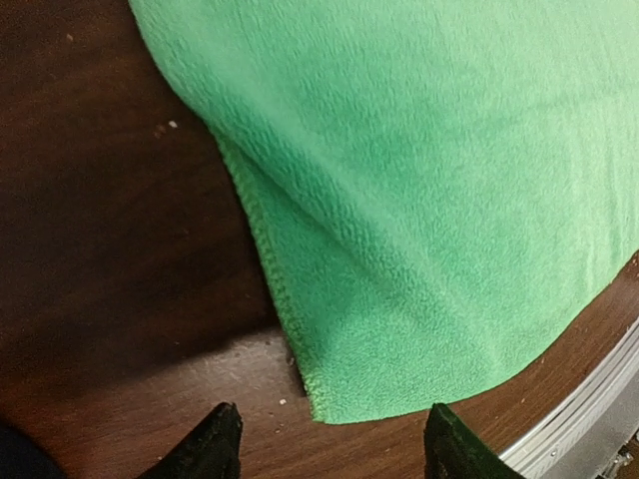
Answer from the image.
From the viewpoint of this photo, the surface at (379,240) is 124 mm away.
Between the surface at (382,433) and the surface at (457,438), the distance is 102 mm.
Seen from the camera, the surface at (415,87) lies at a depth of 117 mm.
Depth-wise, of the surface at (218,328) and the surface at (183,44), the nearer is the surface at (183,44).
Looking through the camera, the surface at (406,122) is about 119 mm away.
The straight-line distance between the surface at (379,240) and the surface at (183,44) is 98 mm.
A straight line from the surface at (218,328) to the surface at (415,87) would be 117 mm long.
Looking at the surface at (457,438) and the surface at (382,433), the one further back is the surface at (382,433).
